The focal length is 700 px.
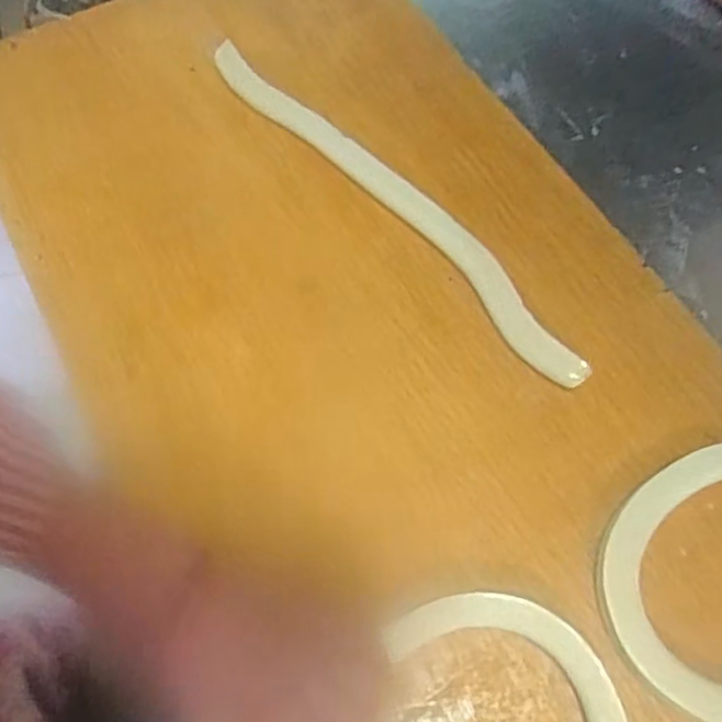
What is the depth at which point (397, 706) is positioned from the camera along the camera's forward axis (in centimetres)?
41.8

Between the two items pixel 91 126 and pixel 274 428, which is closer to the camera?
pixel 274 428

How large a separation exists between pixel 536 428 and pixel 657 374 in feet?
0.33

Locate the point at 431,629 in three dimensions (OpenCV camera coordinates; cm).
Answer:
(4.3, 16.4, 42.8)

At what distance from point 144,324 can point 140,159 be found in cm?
16.3

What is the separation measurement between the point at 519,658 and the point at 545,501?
0.10 meters

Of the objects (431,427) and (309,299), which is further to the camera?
(309,299)

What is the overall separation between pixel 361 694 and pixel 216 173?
420 millimetres

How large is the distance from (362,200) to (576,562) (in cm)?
31.7

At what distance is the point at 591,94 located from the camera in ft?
2.00

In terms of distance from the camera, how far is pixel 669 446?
483 millimetres

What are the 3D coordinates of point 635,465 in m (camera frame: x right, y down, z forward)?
(0.187, 0.071, 0.477)

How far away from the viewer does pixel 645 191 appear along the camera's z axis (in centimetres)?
57.4

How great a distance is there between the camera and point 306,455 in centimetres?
48.1

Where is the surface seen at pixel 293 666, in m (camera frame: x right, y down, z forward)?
(-0.040, 0.181, 0.417)

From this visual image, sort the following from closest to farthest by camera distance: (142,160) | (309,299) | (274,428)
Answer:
1. (274,428)
2. (309,299)
3. (142,160)

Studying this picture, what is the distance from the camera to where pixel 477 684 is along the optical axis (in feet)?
1.38

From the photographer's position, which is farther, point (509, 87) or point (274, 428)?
point (509, 87)

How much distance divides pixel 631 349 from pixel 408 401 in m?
0.17

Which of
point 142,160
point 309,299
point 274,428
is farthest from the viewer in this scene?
point 142,160

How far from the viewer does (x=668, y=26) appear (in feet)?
2.12

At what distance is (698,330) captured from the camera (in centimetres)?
51.8

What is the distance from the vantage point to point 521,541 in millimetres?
454
